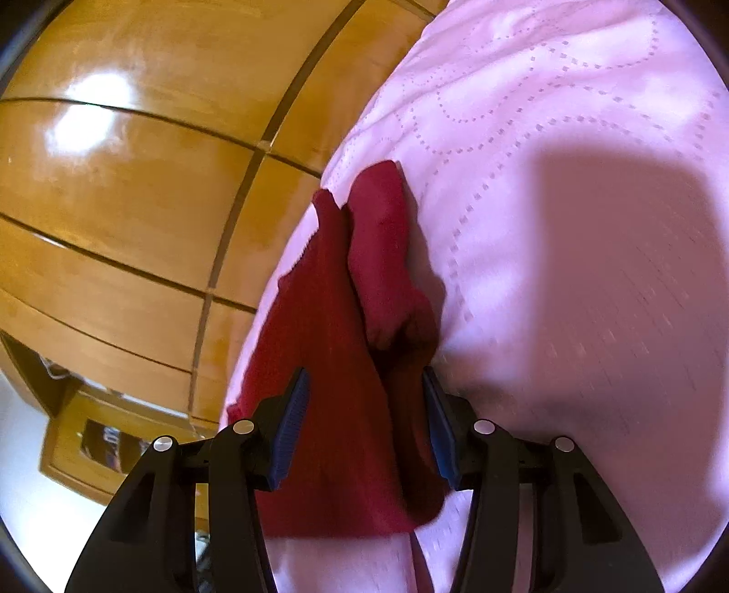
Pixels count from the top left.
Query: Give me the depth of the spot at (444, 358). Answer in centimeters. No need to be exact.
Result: Looks like 11cm.
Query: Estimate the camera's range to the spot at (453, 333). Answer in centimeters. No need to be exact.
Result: I'd estimate 11cm.
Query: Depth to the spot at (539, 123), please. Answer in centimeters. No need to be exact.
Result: I'd say 9cm.
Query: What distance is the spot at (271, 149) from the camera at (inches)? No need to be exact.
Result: Estimated at 17in.
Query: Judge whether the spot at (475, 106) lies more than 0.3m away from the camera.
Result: no
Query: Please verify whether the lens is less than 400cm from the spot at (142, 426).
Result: yes
